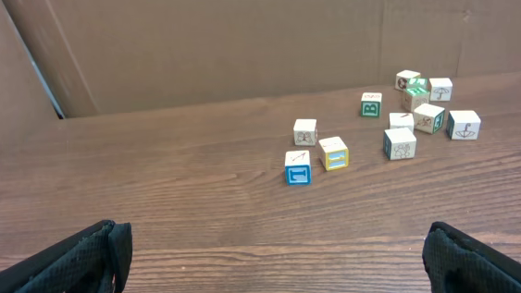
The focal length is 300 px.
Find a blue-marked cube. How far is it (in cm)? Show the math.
Pixel: (298, 169)
Endpoints: (298, 151), (298, 184)
Size in the image = 184 − 151 = 33 px
Physical size ≈ 4.1 cm
Depth = focal length × physical size / size in the image = 300 × 4.1 / 33 = 37.3 cm
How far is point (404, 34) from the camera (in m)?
0.56
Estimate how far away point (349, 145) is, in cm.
43.2
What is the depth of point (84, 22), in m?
0.61
